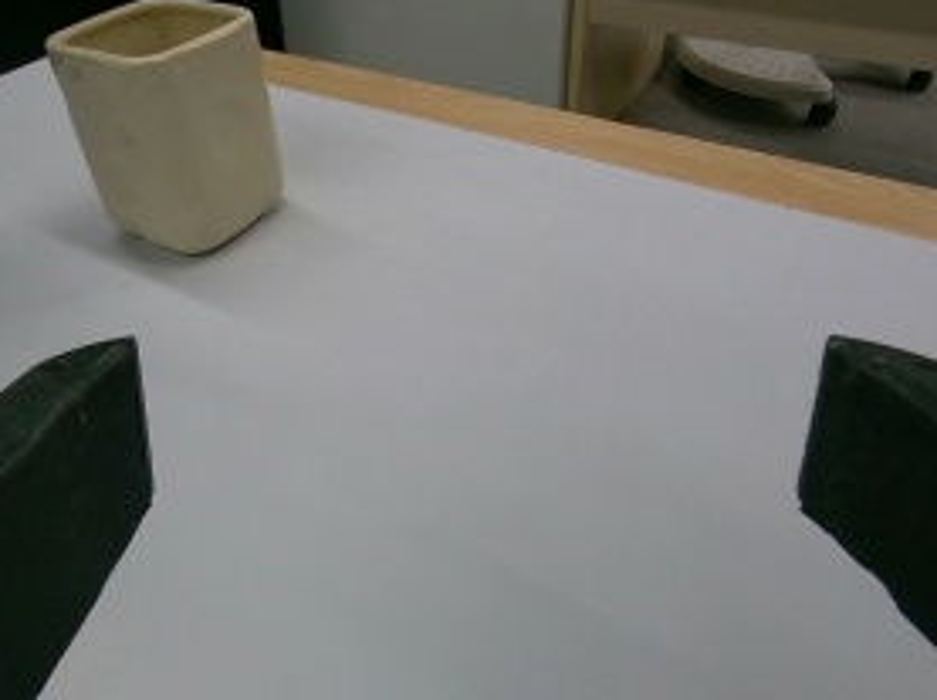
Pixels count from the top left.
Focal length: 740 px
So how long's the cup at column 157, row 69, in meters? Maybe 0.133 m.
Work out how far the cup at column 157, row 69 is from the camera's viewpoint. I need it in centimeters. The cup at column 157, row 69 sits about 31.9 cm away.
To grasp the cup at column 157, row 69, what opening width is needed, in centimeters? Approximately 9.5 cm.
